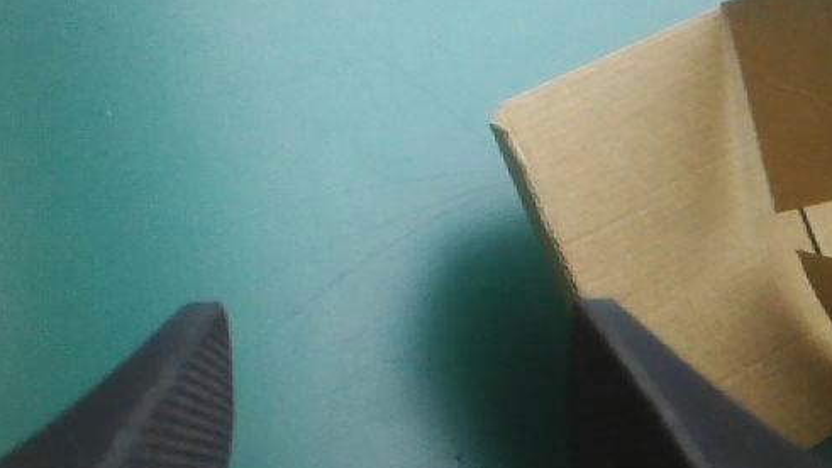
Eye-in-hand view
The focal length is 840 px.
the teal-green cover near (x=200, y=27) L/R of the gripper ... left
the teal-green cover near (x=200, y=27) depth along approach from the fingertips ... 30.2 cm
